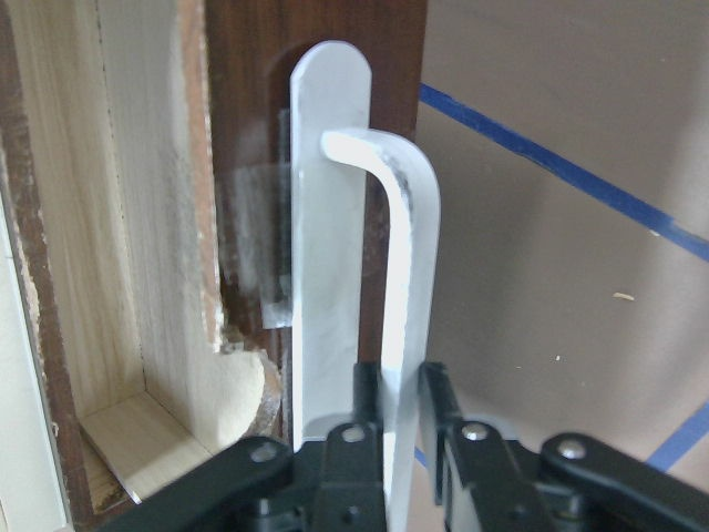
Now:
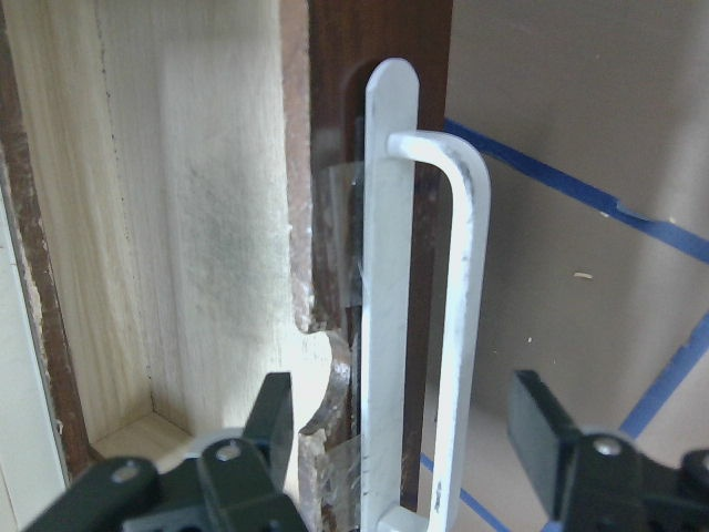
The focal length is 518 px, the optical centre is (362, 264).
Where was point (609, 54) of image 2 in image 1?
[674, 58]
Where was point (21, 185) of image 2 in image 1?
[20, 173]
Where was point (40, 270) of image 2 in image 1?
[38, 265]
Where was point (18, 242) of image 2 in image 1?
[15, 234]
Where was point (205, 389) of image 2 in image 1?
[209, 390]
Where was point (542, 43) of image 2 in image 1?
[596, 41]
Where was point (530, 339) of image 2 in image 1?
[558, 357]
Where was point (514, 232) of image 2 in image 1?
[548, 243]
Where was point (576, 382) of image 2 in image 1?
[605, 406]
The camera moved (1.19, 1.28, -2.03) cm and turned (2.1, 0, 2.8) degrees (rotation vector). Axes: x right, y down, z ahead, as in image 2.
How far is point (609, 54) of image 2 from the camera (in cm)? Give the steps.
In image 1: (674, 58)
Lens distortion: small
Corrected for the turn = (674, 58) rotated by (-2.1, 0, -2.8) degrees = (660, 65)
Parallax in x = 660 - 609 = 51 px
Pixels from centre = 660 - 362 = 298 px
Depth = (focal length * move right - pixels from centre * move ahead) / parallax = (518 * 1.19 - 298 * (-2.03)) / 51 = (616.42 - (-604.94)) / 51 = 1221.36 / 51 = 23.9 cm
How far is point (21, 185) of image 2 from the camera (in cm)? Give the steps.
In image 1: (20, 173)
Lens distortion: small
Corrected for the turn = (20, 173) rotated by (-2.1, 0, -2.8) degrees = (18, 209)
Parallax in y = 209 - 185 = 24 px
Pixels from centre = 209 - 264 = -55 px
Depth = (focal length * move down - pixels from centre * move ahead) / parallax = (518 * 1.28 - (-55) * (-2.03)) / 24 = (663.04 - 111.65) / 24 = 551.39 / 24 = 23.0 cm
